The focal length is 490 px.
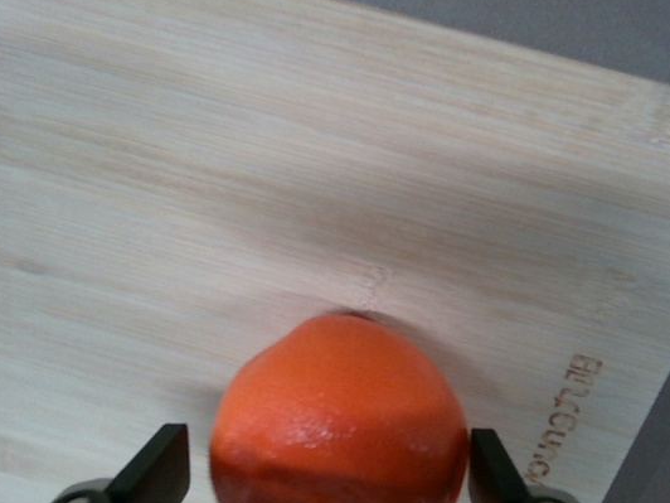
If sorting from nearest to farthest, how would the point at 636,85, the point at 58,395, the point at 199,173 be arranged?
the point at 636,85, the point at 199,173, the point at 58,395

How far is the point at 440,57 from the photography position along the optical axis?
141mm

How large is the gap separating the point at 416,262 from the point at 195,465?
0.394 ft

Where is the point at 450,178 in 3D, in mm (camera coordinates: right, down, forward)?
(35, -22, 148)

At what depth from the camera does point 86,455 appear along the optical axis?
0.199 metres

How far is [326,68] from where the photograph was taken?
0.481 feet

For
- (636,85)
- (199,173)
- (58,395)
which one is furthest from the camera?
(58,395)

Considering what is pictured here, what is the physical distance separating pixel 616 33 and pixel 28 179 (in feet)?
0.629

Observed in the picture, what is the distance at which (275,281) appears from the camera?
16.5 cm

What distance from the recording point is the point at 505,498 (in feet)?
0.361

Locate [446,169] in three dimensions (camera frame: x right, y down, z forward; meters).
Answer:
(0.034, -0.025, 0.148)

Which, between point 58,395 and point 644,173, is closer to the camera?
point 644,173

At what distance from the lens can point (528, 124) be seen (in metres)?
0.141

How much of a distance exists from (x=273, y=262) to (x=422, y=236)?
0.050 meters

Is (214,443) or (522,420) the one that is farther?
(522,420)

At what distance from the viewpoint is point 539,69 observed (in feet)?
0.452

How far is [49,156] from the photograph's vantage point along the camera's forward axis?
167mm

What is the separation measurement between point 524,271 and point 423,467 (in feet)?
0.224

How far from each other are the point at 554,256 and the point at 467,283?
0.028 meters

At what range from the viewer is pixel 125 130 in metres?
0.160

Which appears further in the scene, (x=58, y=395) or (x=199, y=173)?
(x=58, y=395)

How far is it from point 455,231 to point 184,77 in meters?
0.096

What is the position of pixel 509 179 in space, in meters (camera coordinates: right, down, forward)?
(0.053, -0.022, 0.146)
